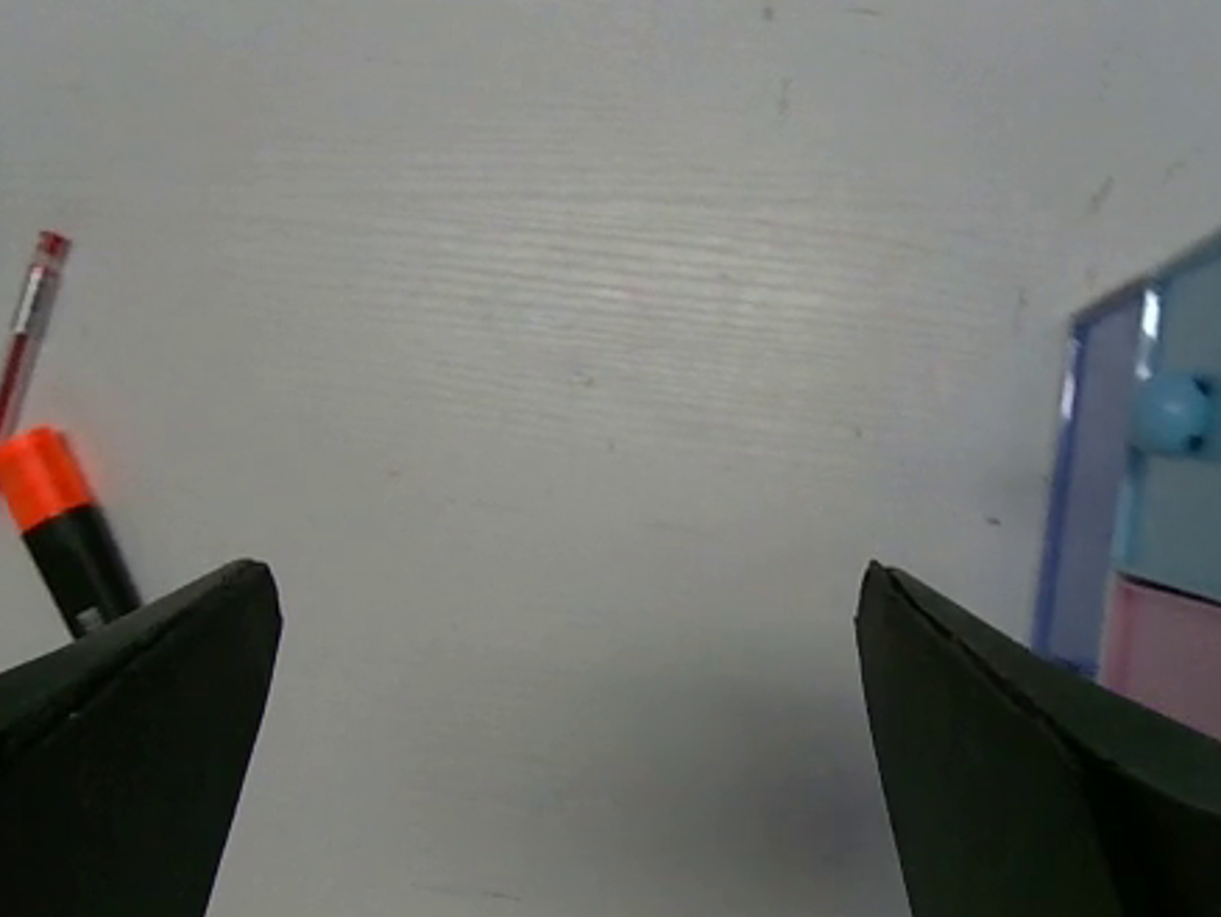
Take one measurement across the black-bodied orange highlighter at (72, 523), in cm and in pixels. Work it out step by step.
Real span ≈ 2.6 cm
Endpoints: (30, 545), (99, 510)
Apparent span = √((99 - 30)² + (545 - 510)²) = 77 px
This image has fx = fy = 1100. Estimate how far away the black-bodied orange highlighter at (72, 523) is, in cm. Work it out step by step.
Depth = focal length · real span / apparent span = 1100 · 2.6 / 77 = 37.1 cm
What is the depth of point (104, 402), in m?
0.40
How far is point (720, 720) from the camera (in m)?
0.36
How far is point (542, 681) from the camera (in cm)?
37.3
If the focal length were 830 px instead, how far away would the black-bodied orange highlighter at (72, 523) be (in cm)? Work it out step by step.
Depth = focal length · real span / apparent span = 830 · 2.6 / 77 = 28.0 cm
